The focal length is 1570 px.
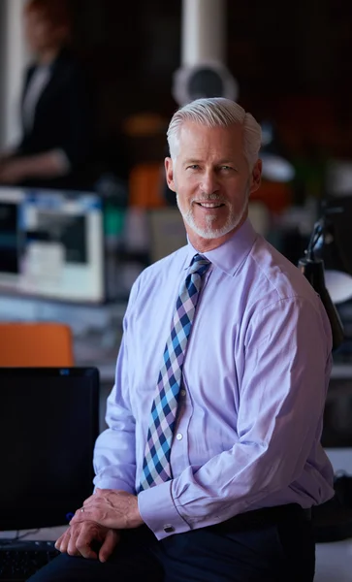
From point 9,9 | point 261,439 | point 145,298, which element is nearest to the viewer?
point 261,439

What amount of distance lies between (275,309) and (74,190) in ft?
11.1

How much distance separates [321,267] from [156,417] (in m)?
0.68

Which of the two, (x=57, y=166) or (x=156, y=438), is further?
(x=57, y=166)

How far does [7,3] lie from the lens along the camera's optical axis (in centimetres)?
1372

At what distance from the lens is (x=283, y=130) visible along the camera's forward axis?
14074 millimetres

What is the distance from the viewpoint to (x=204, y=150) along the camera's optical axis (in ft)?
9.27

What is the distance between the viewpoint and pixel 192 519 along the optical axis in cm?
277

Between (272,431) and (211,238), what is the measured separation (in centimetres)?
45

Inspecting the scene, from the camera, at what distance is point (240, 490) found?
268 cm

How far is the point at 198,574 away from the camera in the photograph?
2770mm

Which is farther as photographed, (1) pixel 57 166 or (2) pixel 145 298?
(1) pixel 57 166

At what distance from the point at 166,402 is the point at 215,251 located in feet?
0.98

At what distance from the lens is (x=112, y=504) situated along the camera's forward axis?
2938 mm

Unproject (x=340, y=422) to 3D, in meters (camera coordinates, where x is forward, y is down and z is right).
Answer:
(4.70, 0.39, 0.49)

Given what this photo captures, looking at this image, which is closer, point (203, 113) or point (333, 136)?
point (203, 113)

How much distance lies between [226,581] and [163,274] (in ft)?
2.37

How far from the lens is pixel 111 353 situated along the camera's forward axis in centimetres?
569

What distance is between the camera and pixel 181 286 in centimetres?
301

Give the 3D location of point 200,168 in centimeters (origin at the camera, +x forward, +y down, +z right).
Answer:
(286, -22, 4)

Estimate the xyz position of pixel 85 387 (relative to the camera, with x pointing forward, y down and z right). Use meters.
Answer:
(3.18, 0.20, -0.18)

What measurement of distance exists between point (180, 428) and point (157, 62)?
11.6 m

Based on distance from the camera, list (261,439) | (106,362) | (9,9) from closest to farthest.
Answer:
(261,439), (106,362), (9,9)
